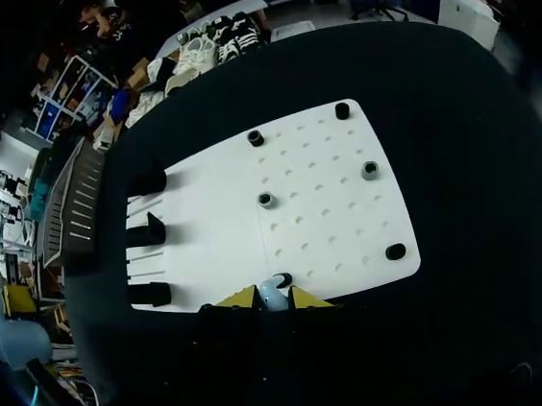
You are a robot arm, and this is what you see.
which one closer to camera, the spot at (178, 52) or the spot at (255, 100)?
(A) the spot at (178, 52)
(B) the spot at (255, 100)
(B)

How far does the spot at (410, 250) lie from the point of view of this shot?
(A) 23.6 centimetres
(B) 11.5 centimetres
(B)

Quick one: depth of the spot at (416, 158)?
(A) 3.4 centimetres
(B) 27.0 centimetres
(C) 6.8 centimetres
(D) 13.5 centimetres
(D)

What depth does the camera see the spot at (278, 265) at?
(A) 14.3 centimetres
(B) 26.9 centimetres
(A)

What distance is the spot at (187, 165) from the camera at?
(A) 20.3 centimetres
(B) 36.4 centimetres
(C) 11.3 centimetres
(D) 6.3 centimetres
(A)

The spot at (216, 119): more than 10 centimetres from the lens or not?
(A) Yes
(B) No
(A)

